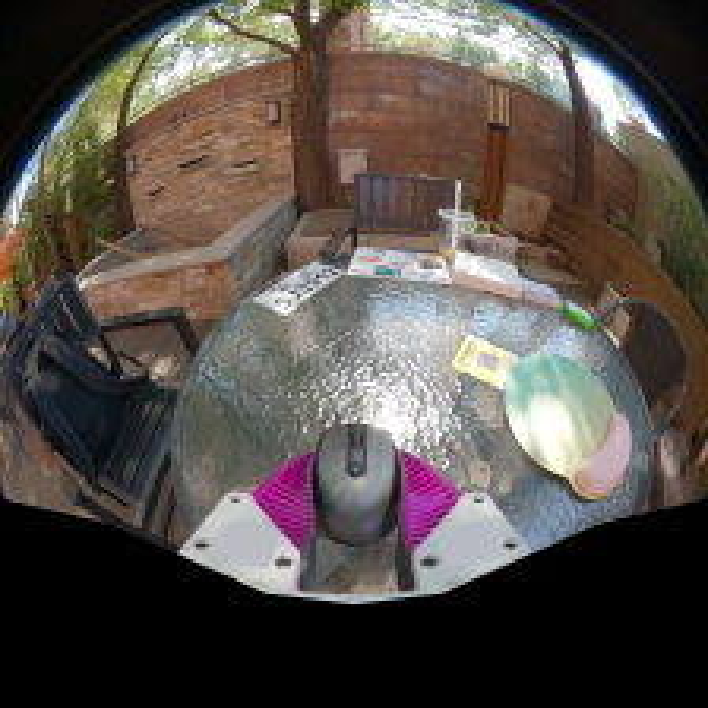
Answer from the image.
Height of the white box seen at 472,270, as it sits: 3.2 centimetres.
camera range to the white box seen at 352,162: 257.6 centimetres.
